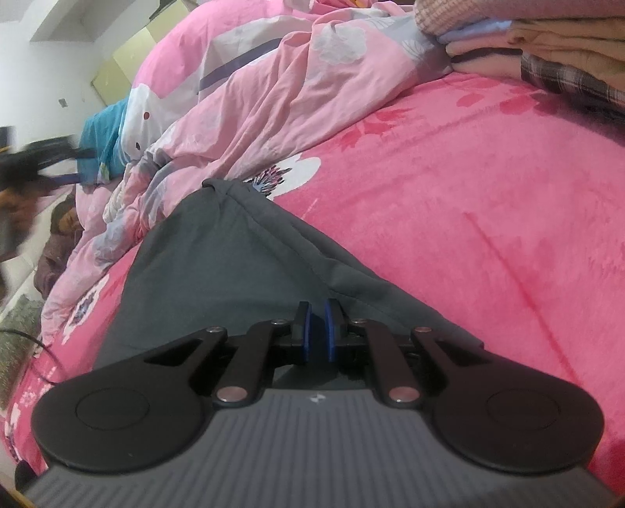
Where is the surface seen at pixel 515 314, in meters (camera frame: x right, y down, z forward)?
(0.076, 0.027, 0.093)

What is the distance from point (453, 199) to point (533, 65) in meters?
0.162

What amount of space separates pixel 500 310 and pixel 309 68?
0.474 meters

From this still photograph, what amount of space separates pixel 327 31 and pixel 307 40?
0.132 ft

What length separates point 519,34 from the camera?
0.148 m

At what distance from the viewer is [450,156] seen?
208 millimetres

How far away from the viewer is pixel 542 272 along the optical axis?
0.319 ft

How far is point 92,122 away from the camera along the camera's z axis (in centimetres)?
66.4

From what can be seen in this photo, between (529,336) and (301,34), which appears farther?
(301,34)

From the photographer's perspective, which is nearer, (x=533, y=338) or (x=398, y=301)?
(x=533, y=338)

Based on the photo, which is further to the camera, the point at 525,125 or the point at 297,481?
the point at 525,125

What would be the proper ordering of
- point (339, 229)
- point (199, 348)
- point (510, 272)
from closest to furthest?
point (199, 348)
point (510, 272)
point (339, 229)

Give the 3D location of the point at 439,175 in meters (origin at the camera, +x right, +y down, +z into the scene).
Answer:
(0.087, -0.050, 0.196)

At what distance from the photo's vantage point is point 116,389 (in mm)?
49

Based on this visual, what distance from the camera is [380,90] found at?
39.7 cm

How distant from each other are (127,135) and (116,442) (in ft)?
2.757

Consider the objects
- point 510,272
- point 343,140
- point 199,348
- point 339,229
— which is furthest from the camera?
point 343,140

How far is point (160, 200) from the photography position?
605 millimetres

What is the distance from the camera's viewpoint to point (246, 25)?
0.500 metres

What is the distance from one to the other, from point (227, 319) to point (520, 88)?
0.360 m

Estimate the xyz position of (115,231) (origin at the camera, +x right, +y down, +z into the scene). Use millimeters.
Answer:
(-563, -38, 674)

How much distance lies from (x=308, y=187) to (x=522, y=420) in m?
0.296

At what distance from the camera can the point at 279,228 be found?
0.194 meters
